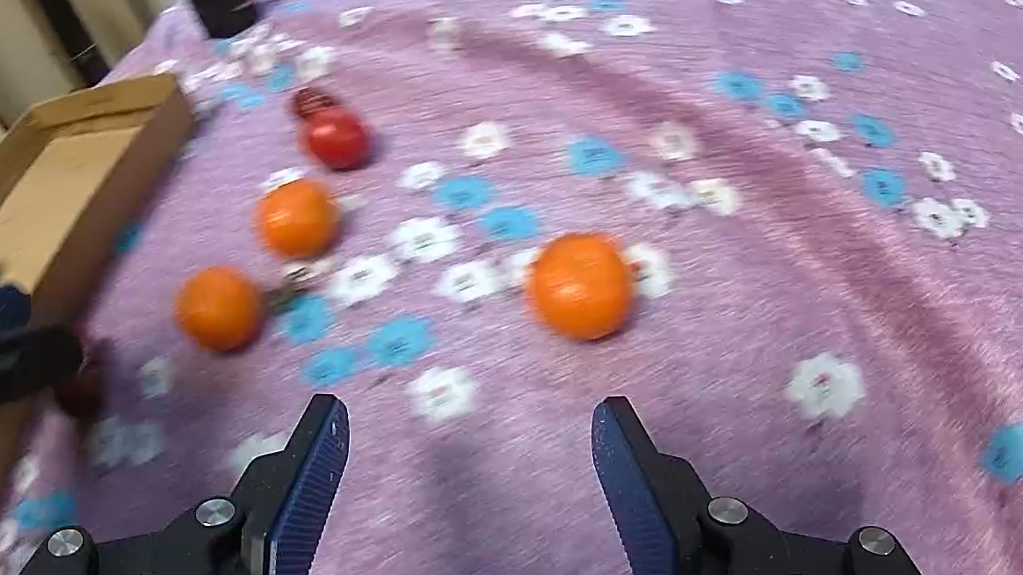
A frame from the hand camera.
Operator: If two balls were rolled at equal speed straight from the camera, one to the red tomato at x=337, y=139 and one to the small orange at x=582, y=282, which object would be hit first, the red tomato at x=337, y=139 or the small orange at x=582, y=282?
Robot: the small orange
Operator: Suppose you skip the red tomato at x=337, y=139 except when it is farther from the camera than the small orange at x=582, y=282. Do you skip the red tomato at x=337, y=139?
Robot: no
Operator: Sliding the small orange at x=582, y=282 toward the red tomato at x=337, y=139? Push it left or right, as the camera sees it?
Robot: left
Operator: Sorting by position in the frame with the highest in the image listed first, which of the small orange at x=582, y=282 or the red tomato at x=337, y=139 comes first?
Robot: the red tomato
Operator: Asked to hand over the left-hand one of the two as seen in the picture, which would you give, the small orange at x=582, y=282 or the red tomato at x=337, y=139?
Robot: the red tomato
